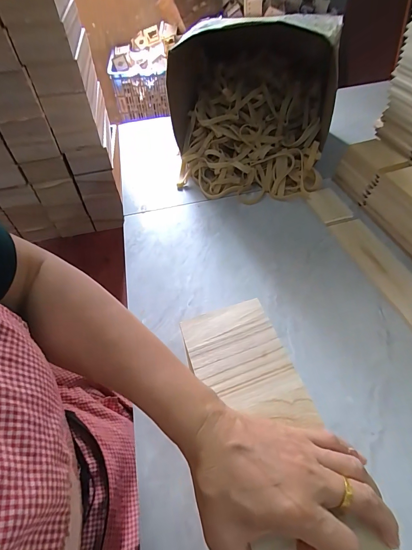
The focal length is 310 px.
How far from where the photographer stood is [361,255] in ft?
1.62

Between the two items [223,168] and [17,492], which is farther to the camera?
[223,168]

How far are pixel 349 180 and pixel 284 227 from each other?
7.47 inches

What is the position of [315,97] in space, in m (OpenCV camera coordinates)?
(0.222, -0.360, 0.638)

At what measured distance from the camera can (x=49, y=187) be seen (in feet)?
2.72

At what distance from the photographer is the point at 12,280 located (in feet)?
0.83

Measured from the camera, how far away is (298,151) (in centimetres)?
61.9

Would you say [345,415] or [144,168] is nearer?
[345,415]

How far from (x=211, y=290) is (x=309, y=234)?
198mm

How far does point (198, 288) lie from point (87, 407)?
21.9 cm

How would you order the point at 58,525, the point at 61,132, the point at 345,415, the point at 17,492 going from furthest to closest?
the point at 61,132 > the point at 345,415 > the point at 58,525 > the point at 17,492

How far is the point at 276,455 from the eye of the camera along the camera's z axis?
0.24 m

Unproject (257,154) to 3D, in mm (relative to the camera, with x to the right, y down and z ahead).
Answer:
(103, -240, 630)

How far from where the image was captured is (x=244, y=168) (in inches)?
25.04

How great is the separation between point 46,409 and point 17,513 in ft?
0.20

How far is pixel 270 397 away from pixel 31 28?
29.36 inches

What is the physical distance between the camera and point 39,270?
0.27 m

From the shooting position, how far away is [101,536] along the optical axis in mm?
295

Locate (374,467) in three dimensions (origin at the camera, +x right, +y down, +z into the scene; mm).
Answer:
(170, 194, 317)

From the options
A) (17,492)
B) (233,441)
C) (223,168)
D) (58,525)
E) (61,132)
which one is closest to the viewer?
(17,492)

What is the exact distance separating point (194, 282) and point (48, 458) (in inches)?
13.10

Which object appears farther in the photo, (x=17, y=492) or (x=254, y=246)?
(x=254, y=246)

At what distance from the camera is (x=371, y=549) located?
0.23 m
